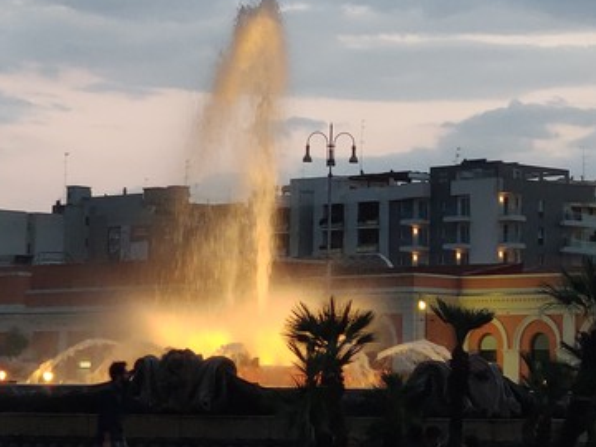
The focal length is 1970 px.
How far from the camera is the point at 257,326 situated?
144 ft

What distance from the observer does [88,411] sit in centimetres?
2755

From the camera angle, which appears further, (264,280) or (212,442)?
(264,280)

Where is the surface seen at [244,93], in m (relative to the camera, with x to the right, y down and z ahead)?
(-1.18, -2.85, 43.25)

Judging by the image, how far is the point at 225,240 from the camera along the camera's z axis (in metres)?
44.1

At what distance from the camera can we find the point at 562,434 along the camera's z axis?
22.7 m

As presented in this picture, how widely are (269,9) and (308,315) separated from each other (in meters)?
21.1

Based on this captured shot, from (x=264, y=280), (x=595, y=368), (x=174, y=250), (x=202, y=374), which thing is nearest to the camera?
(x=595, y=368)

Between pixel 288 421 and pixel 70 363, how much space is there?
21.7 m

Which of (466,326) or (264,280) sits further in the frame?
(264,280)

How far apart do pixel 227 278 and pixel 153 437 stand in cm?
1759

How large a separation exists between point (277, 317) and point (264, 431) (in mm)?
17954

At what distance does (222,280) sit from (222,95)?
4255 mm

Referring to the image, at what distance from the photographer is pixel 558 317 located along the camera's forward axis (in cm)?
7813

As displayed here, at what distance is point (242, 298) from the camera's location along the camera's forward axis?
44252 mm

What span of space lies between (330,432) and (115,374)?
3.71 metres

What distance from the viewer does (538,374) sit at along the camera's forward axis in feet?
76.4

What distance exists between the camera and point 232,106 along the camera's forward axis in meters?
43.2

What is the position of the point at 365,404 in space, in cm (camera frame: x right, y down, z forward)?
(90, 244, 2653)

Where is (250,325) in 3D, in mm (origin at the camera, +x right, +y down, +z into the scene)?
(-1046, 2259, 43781)

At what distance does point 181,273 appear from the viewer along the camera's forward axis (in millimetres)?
50646

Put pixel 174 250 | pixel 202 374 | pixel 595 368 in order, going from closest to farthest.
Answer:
pixel 595 368 → pixel 202 374 → pixel 174 250

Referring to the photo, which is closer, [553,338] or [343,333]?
[343,333]
